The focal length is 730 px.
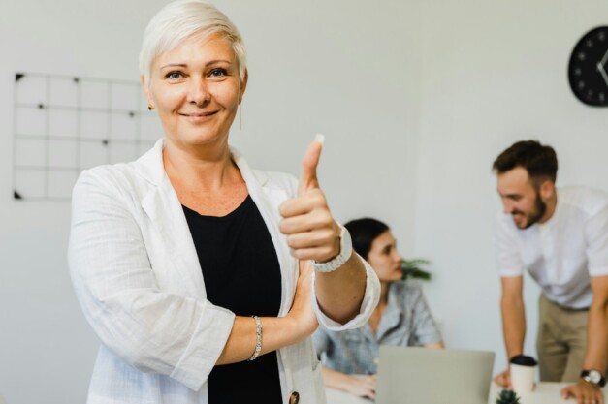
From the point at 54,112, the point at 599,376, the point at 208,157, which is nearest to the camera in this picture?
the point at 208,157

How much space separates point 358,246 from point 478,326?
179cm

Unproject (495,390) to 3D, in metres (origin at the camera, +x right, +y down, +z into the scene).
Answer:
(0.67, 0.66, 2.56)

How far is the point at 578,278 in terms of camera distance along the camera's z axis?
3.40 meters

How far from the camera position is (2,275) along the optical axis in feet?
12.3

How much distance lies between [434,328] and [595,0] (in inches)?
80.8

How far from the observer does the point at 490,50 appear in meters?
4.66

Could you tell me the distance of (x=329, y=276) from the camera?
1129 mm

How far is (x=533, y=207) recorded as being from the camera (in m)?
3.26

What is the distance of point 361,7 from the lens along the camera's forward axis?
16.4 ft

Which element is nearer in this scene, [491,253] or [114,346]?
[114,346]

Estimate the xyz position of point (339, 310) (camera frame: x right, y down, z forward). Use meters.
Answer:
(0.06, 0.18, 1.21)

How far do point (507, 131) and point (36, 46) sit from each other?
2.76 metres

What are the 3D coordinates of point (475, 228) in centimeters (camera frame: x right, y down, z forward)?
(111, 17, 475)

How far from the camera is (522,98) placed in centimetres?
439

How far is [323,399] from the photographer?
4.62ft

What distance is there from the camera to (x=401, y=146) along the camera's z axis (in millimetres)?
5215

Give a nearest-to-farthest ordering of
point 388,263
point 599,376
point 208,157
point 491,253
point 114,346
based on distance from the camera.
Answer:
point 114,346 < point 208,157 < point 599,376 < point 388,263 < point 491,253

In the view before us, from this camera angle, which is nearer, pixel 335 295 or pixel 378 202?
pixel 335 295

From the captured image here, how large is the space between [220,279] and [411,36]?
4.30m

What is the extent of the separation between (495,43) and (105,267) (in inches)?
154

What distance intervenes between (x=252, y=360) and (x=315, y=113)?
3.61 metres

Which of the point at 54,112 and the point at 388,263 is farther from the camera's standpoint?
the point at 54,112
